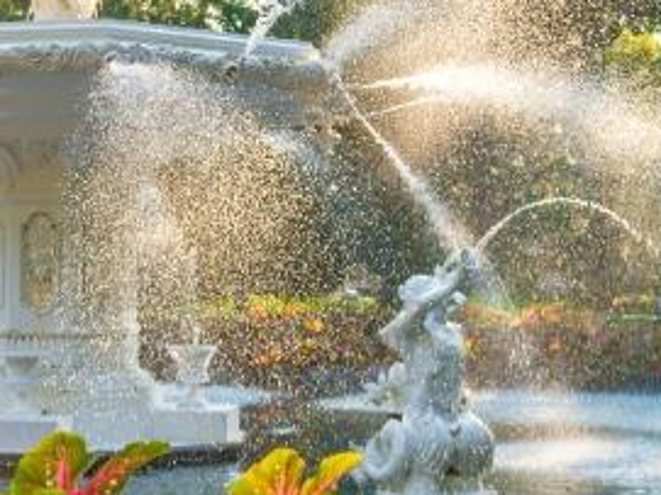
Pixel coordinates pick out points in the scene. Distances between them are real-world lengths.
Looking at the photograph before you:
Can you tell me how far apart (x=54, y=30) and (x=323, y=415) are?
5.52m

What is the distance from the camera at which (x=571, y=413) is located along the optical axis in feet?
47.4

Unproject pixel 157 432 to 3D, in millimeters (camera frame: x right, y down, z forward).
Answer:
(-1193, 1275, 10107)

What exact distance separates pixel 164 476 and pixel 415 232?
1940cm

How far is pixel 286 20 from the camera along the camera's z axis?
28.3m

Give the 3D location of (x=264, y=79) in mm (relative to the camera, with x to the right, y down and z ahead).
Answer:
(-442, -1136, 9863)

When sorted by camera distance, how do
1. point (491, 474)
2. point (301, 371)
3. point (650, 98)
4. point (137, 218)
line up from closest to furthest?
1. point (491, 474)
2. point (137, 218)
3. point (301, 371)
4. point (650, 98)

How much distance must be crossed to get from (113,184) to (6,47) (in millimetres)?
2111

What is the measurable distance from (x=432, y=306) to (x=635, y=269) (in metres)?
24.4

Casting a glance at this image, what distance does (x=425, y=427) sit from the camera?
795 centimetres

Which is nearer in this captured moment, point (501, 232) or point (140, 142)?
point (140, 142)

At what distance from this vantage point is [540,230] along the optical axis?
2918 cm

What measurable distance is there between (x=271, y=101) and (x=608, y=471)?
3.39 metres

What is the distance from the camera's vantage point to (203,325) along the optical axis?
20.1m

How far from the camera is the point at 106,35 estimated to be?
8.96m

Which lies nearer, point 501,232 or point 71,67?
point 71,67

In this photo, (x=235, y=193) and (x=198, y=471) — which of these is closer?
(x=198, y=471)

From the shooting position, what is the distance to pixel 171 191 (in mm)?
28760

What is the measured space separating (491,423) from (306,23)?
51.6 feet

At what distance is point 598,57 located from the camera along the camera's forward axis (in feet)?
92.5

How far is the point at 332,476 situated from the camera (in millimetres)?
1506

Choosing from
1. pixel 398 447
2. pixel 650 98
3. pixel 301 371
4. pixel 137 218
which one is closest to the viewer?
pixel 398 447

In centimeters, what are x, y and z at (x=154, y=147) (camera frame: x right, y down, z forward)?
(-129, -73, 1070)
